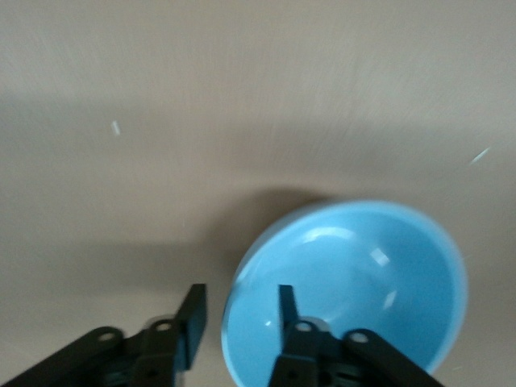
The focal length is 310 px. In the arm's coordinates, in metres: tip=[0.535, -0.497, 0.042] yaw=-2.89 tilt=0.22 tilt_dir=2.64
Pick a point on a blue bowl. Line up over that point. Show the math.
Blue bowl: pixel (375, 266)
Spot straight below the gripper: (240, 315)
Offset right in the image ≈ 0.087 m
Offset up in the image ≈ 0.009 m
Image right, in the arm's axes = (cos(yaw), sin(yaw)) = (cos(-2.89), sin(-2.89)) = (-0.969, -0.249)
Image up, in the arm's axes = (-sin(yaw), cos(yaw)) = (0.249, -0.969)
Move = offset right × image right + offset up × image up = 0.087 × (-0.969, -0.249) + 0.009 × (0.249, -0.969) = (-0.082, -0.030) m
New position = tip + move = (0.535, -0.497) + (-0.082, -0.030) = (0.453, -0.527) m
Length of the move = √((-0.082)² + (-0.030)²) = 0.087 m
Lined up already (within 0.02 m)? 0.087 ≥ 0.02, so no
